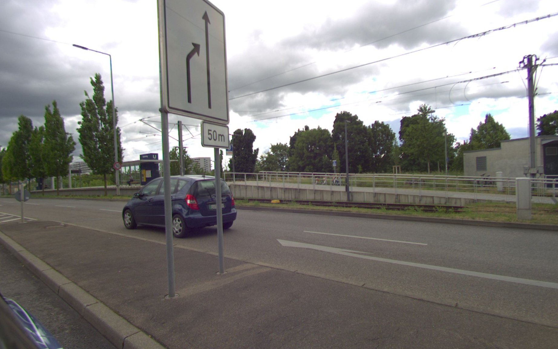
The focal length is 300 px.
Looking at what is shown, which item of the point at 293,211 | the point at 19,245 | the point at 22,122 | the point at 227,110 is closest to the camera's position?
the point at 227,110

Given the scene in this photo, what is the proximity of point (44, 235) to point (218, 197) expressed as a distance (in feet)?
15.6

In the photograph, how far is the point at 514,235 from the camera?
7.19 m

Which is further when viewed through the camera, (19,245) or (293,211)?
(293,211)

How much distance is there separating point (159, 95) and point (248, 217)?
4.13m

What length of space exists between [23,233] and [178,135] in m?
24.1

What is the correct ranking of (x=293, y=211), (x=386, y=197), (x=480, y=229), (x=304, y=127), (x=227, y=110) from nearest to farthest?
(x=227, y=110), (x=480, y=229), (x=293, y=211), (x=386, y=197), (x=304, y=127)

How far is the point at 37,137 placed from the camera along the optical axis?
1522 inches

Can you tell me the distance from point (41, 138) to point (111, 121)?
16.2 metres

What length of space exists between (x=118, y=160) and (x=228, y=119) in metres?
25.4

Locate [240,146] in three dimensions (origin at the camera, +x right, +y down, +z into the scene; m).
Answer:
(-7.30, -5.23, 57.40)

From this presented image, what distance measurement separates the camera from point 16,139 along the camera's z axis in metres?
37.3

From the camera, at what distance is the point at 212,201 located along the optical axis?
264 inches

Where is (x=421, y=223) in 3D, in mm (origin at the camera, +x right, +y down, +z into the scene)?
(4236, 1410, 9066)

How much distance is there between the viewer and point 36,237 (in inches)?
279

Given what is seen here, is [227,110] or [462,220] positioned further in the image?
[462,220]

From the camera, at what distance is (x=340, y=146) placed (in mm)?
48176

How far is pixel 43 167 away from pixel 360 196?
3299 centimetres

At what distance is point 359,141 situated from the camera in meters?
43.4

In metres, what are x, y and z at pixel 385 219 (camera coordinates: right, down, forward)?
(3.49, 1.43, 10.00)

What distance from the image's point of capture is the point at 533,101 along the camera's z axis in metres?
19.2

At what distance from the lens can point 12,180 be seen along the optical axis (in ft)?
149

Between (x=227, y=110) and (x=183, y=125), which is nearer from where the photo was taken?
(x=227, y=110)
